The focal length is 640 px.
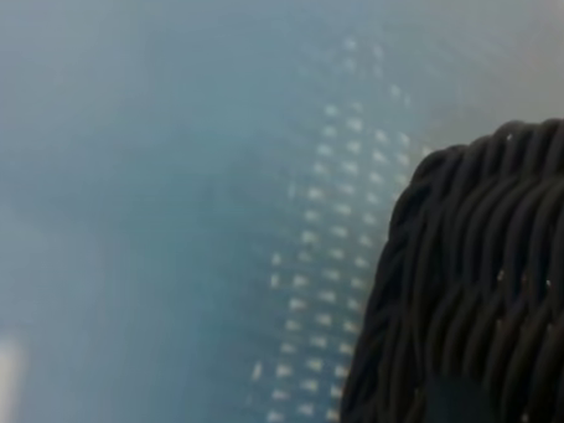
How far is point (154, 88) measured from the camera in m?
0.16

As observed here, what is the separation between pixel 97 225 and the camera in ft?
0.51

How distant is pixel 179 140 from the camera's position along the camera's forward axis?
16.6 cm

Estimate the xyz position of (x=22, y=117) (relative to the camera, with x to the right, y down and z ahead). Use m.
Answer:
(-0.059, -0.021, 0.145)

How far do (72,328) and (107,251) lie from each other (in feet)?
0.07

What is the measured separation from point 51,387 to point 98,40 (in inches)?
3.28

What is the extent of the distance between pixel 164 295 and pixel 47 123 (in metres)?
0.05

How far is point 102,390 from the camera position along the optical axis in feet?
0.52

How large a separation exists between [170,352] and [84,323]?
0.96 inches

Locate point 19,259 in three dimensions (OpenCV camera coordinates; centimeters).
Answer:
(-6.0, 1.1, 14.6)

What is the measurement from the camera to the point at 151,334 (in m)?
0.17

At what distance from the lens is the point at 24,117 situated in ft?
0.48

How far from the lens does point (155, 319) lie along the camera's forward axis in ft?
0.54

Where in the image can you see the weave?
(544, 246)

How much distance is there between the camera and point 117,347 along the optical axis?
0.16 metres
